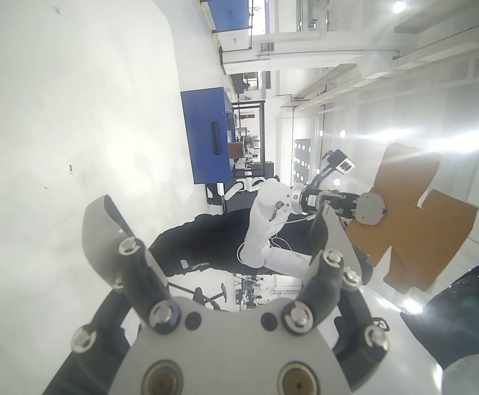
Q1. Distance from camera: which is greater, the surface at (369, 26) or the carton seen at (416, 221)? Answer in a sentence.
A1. I'd go with the surface at (369, 26).

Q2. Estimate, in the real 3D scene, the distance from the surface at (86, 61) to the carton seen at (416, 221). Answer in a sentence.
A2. My estimate is 56.7 cm.

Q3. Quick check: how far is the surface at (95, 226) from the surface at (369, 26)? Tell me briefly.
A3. Estimated: 701.8 cm.

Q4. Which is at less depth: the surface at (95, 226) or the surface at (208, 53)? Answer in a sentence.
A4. That's the surface at (95, 226).

